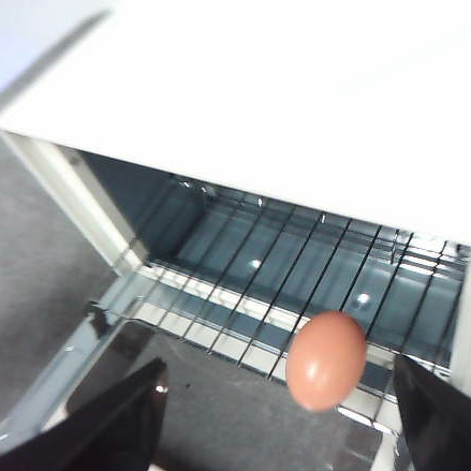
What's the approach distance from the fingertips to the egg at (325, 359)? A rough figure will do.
Roughly 11 cm

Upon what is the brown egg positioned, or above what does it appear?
Over a wire rack

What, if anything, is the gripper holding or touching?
The gripper does not appear to be holding anything, as its dark fingers are open and apart.

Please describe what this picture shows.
The picture shows a brown egg at a dark wire rack that extends from an open white box-like appliance, with the dark fingers of a gripper visible at the lower edges.

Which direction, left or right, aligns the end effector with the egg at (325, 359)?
Right

